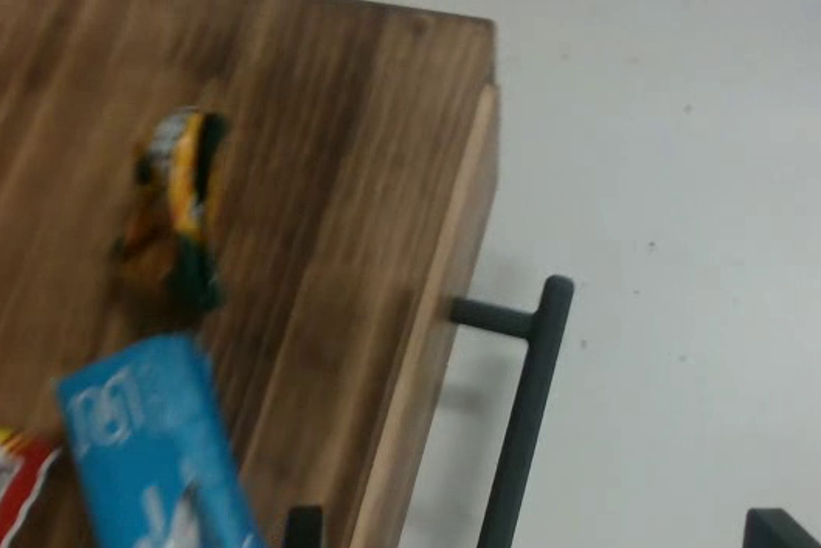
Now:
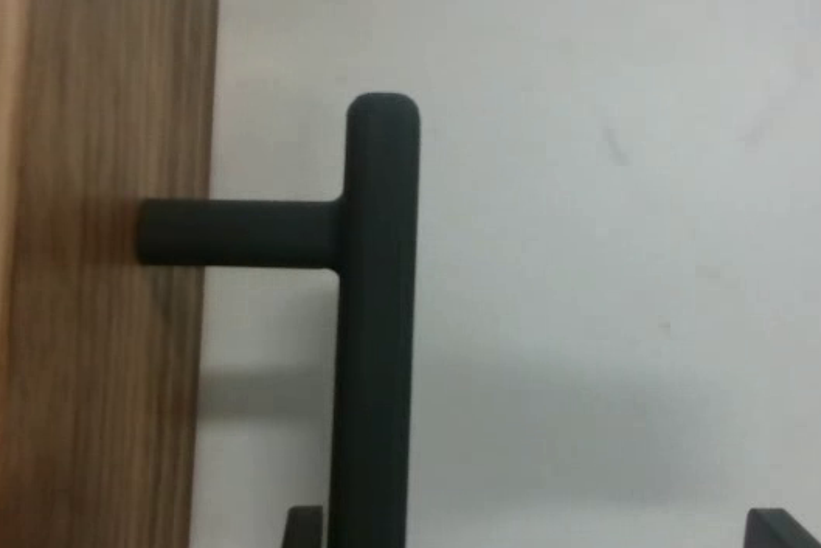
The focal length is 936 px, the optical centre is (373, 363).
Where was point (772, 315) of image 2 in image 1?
out of view
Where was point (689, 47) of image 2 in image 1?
out of view
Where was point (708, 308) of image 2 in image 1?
out of view
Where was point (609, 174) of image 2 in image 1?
out of view
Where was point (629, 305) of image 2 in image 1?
out of view
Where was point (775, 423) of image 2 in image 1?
out of view
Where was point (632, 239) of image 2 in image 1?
out of view
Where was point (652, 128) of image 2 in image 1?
out of view
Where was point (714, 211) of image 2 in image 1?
out of view
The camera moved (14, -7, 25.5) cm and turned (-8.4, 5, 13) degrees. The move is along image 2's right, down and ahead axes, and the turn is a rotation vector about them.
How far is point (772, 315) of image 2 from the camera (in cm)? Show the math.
In image 1: out of view, so can't triangulate
Depth by eye ≈ 24.6 cm
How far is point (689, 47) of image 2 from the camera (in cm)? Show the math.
In image 1: out of view, so can't triangulate
Depth by eye ≈ 25.5 cm
